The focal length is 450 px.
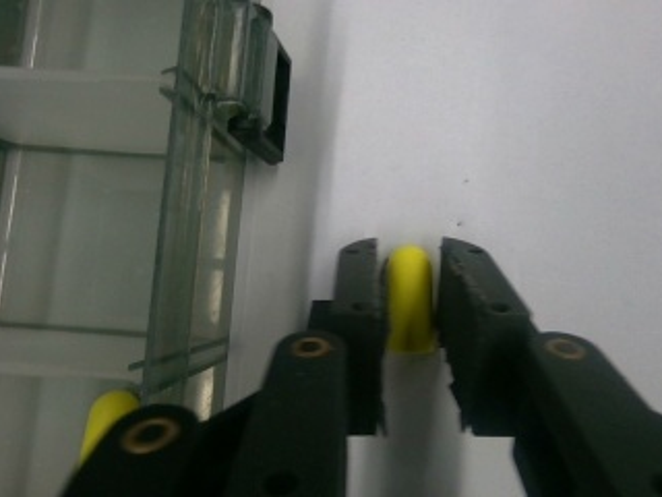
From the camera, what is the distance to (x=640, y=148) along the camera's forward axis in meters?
0.109

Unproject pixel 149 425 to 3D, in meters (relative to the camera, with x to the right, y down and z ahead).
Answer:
(-0.022, 0.022, 0.057)

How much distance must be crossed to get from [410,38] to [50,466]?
143 mm

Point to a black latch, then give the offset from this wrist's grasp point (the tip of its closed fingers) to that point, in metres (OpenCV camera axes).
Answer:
[267, 98], offset (-0.033, -0.039, -0.017)

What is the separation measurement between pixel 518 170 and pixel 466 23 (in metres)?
0.042

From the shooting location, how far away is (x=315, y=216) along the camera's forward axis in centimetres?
11.7

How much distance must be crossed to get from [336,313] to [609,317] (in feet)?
0.252

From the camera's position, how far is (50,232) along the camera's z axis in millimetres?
123

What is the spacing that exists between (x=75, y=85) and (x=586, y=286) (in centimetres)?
11.7

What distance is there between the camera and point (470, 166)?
0.371 feet

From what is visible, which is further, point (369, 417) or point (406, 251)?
point (406, 251)

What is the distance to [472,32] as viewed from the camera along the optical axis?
0.382 feet

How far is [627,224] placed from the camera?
0.107 m

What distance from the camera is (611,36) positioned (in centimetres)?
11.2

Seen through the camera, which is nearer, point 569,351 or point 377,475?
point 569,351

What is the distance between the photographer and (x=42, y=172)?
12.4cm

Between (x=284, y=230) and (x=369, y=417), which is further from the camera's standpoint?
(x=284, y=230)

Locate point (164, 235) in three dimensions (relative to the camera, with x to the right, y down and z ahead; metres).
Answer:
(-0.027, -0.002, 0.076)
